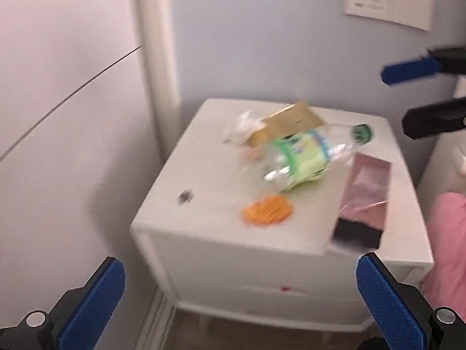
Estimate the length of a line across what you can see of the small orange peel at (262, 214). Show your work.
True size ≈ 6.1 cm
Opposite edges: (248, 222), (288, 201)
Size in pixels = sqrt((288 - 248)^2 + (222 - 201)^2) = 45 px
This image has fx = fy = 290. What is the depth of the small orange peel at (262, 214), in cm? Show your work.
Distance = focal length * true size / size in pixels = 290 * 6.1 / 45 = 39.3 cm
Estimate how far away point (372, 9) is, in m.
0.41
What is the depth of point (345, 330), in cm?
46.7
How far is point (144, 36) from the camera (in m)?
0.48
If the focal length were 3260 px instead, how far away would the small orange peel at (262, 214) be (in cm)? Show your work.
Distance = focal length * true size / size in pixels = 3260 * 6.1 / 45 = 441.9 cm
